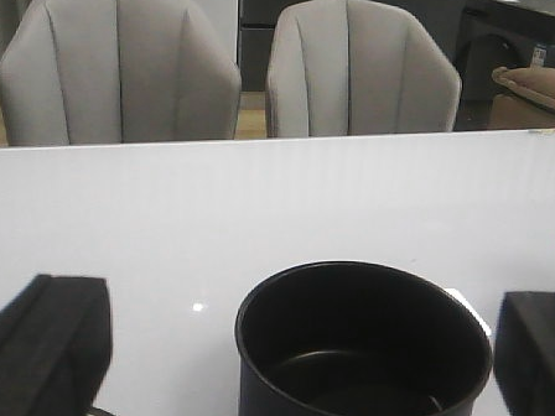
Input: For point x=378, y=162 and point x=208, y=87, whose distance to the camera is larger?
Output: point x=208, y=87
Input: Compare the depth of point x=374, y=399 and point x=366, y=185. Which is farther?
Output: point x=366, y=185
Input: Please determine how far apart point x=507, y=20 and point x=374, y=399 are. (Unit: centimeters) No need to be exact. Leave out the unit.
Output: 205
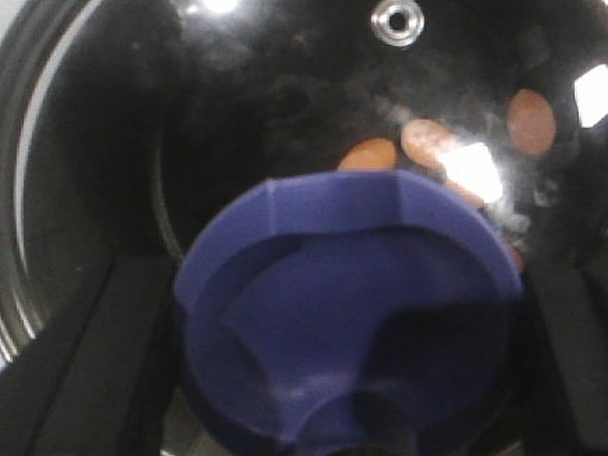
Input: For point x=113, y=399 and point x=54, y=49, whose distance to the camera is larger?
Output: point x=54, y=49
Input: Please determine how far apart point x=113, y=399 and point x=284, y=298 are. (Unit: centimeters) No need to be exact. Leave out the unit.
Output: 3
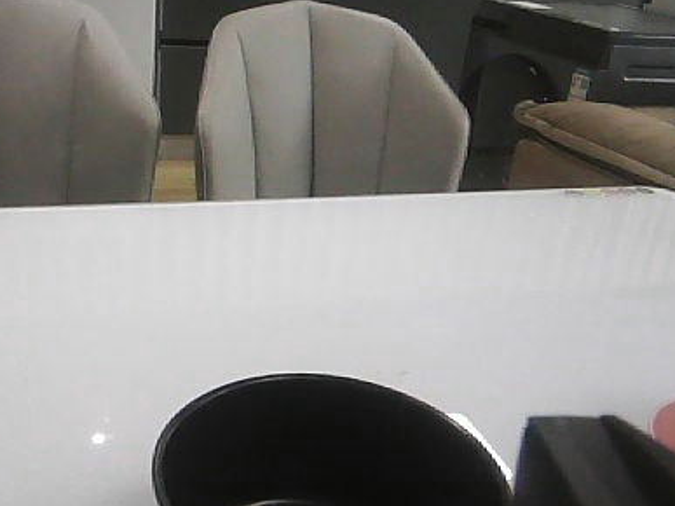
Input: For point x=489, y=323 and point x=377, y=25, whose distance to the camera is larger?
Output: point x=377, y=25
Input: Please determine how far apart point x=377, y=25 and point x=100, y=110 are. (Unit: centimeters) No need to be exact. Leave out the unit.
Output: 51
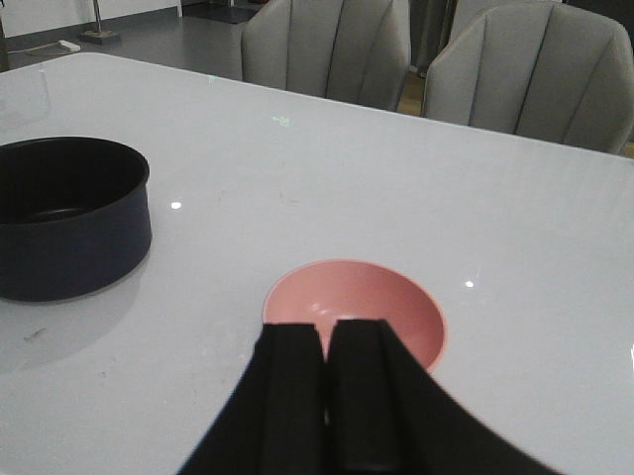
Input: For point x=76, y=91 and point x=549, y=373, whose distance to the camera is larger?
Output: point x=76, y=91
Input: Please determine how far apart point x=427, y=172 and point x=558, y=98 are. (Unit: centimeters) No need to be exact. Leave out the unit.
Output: 68
